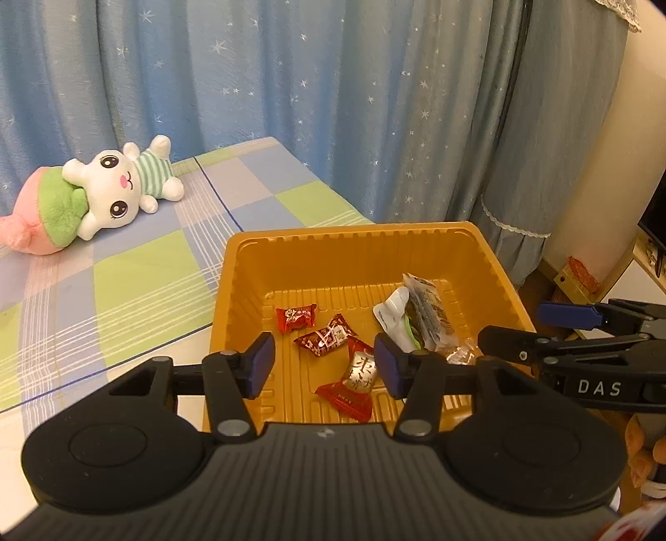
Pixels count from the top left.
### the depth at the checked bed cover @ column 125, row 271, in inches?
13.9in

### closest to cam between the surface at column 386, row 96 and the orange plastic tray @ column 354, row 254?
The orange plastic tray @ column 354, row 254

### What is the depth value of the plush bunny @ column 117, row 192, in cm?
37.3cm

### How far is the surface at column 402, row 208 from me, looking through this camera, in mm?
1280mm

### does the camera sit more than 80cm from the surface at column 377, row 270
Nope

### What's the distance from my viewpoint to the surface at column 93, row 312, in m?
0.304m

